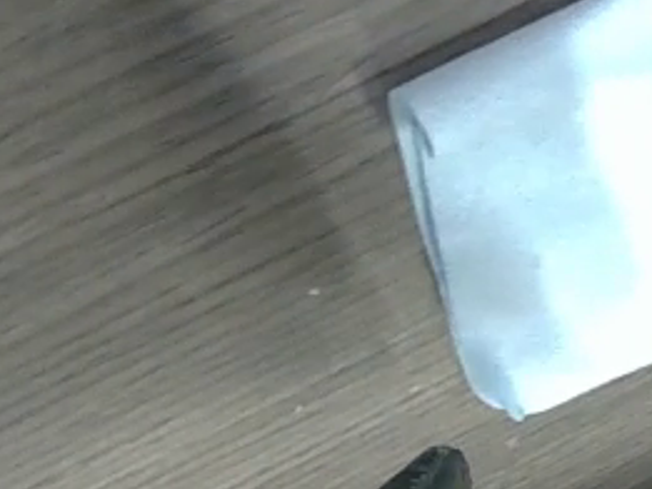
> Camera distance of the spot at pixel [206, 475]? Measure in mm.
170
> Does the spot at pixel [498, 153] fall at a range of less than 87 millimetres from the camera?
Nope.
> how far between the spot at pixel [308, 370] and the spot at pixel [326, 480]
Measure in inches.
0.9
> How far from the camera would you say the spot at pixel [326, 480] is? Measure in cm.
17.6
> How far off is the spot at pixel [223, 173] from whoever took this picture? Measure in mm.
142
